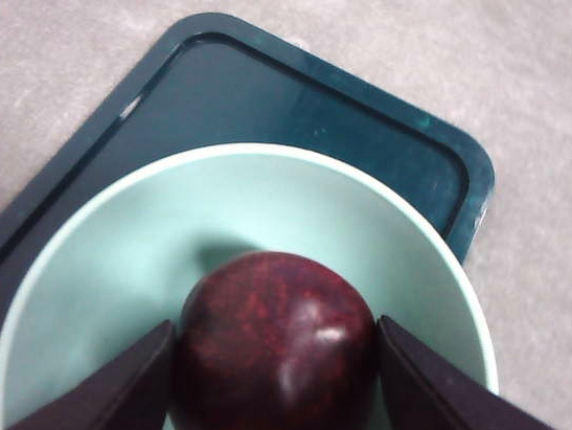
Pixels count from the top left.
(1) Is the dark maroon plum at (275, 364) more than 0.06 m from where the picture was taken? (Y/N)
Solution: Y.
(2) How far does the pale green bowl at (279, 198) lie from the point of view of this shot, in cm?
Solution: 15.3
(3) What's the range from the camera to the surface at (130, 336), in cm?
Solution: 15.2
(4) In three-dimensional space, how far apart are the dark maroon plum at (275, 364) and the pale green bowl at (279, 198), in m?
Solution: 0.065
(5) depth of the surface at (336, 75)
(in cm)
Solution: 22.3
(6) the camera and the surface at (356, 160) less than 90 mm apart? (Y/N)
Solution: N.
